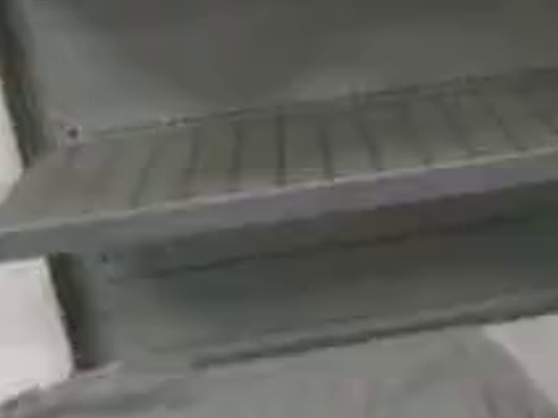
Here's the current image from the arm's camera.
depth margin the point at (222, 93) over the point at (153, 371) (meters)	0.88
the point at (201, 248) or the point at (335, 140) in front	point at (335, 140)
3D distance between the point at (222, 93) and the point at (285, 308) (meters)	0.36
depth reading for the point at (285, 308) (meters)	1.44
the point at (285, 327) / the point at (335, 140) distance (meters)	0.40
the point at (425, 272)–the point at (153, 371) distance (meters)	0.97
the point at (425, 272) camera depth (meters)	1.41
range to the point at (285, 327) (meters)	1.45
